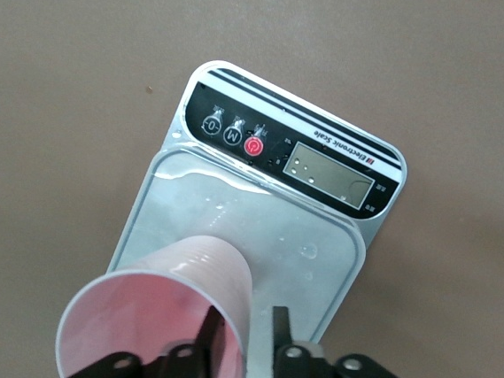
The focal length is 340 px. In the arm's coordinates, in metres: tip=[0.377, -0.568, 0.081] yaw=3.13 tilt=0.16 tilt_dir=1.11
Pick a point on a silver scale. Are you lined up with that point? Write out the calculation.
Silver scale: at (275, 239)
Where the gripper would land: (247, 327)
Error right in the image ≈ 0.011 m
Error up in the image ≈ 0.024 m
Image right, in the arm's axes = (cos(yaw), sin(yaw)) = (cos(3.13), sin(3.13)) = (-1.000, 0.012)
Image up, in the arm's axes = (-sin(yaw), cos(yaw)) = (-0.012, -1.000)
Move = error right × image right + error up × image up = 0.011 × (-1.000, 0.012) + 0.024 × (-0.012, -1.000) = (-0.011, -0.024) m
New position = tip + move = (0.377, -0.568) + (-0.011, -0.024) = (0.366, -0.592) m
Distance to move = √((-0.011)² + (-0.024)²) = 0.026 m
Lined up (within 0.02 m)? 0.026 ≥ 0.02, so no
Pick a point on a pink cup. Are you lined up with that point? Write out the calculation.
Pink cup: at (161, 309)
Where the gripper would land: (247, 327)
Error right in the image ≈ -0.058 m
Error up in the image ≈ -0.015 m (measured in the arm's xy plane; from this camera angle, the point appears above the landing spot)
Image right, in the arm's axes = (cos(yaw), sin(yaw)) = (cos(3.13), sin(3.13)) = (-1.000, 0.012)
Image up, in the arm's axes = (-sin(yaw), cos(yaw)) = (-0.012, -1.000)
Move = error right × image right + error up × image up = -0.058 × (-1.000, 0.012) + (-0.015) × (-0.012, -1.000) = (0.058, 0.014) m
New position = tip + move = (0.377, -0.568) + (0.058, 0.014) = (0.435, -0.554) m
Distance to move = √(0.058² + 0.014²) = 0.060 m
Lined up (within 0.02 m)? 0.060 ≥ 0.02, so no
